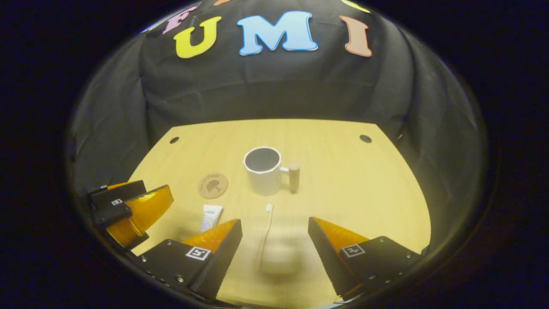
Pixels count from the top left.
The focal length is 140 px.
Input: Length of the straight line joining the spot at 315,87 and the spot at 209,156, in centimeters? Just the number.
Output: 56.3
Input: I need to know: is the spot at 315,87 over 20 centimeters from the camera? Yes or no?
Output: Yes.
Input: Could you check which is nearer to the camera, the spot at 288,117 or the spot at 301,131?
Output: spot at 301,131
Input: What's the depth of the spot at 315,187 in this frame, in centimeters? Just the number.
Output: 33.4
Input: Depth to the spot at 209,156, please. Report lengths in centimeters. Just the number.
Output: 44.3
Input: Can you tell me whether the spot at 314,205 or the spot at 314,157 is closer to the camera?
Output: spot at 314,205
